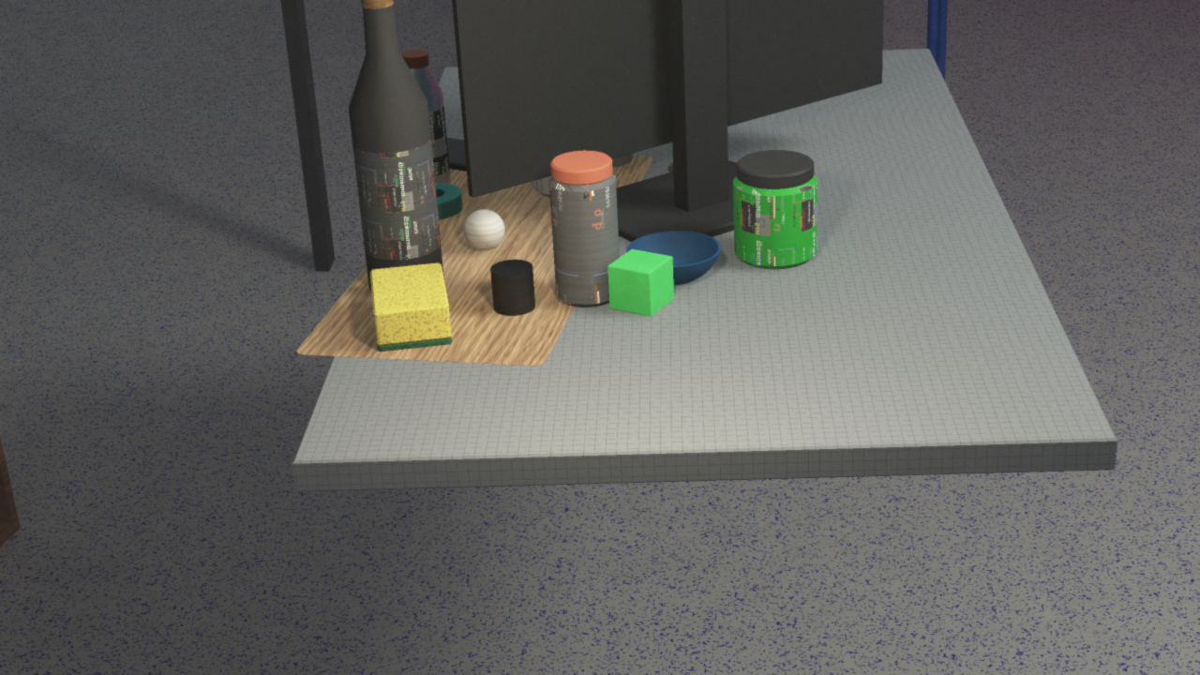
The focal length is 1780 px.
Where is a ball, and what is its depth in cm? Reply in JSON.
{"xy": [484, 230], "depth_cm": 183.3}
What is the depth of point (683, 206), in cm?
190.6
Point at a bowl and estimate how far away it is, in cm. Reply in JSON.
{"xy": [683, 250], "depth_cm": 179.7}
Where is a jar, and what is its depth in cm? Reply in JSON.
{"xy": [775, 209], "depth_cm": 174.4}
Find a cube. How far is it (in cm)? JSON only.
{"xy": [640, 282], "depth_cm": 167.9}
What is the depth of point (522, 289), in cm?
169.7
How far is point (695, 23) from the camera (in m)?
1.824
